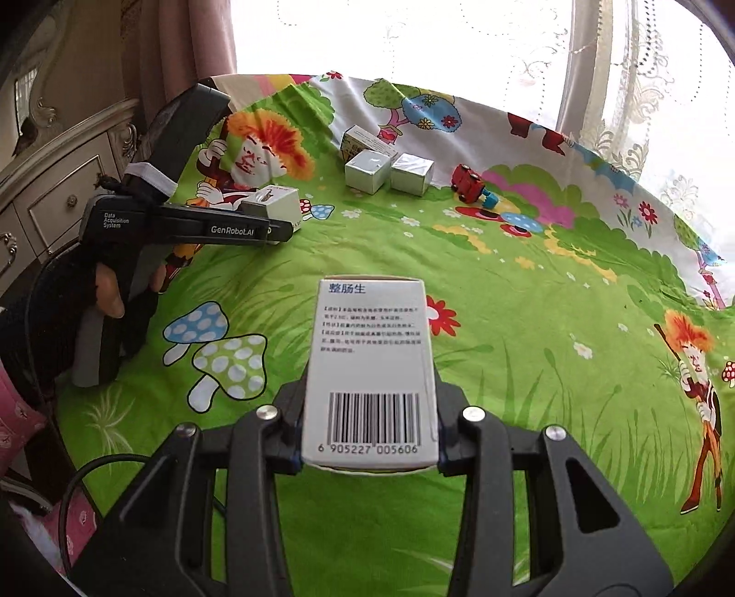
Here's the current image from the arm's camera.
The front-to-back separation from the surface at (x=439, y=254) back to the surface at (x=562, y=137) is 76 millimeters.
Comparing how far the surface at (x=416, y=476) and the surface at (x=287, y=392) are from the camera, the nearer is the surface at (x=287, y=392).
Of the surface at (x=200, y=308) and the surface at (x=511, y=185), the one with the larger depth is the surface at (x=511, y=185).
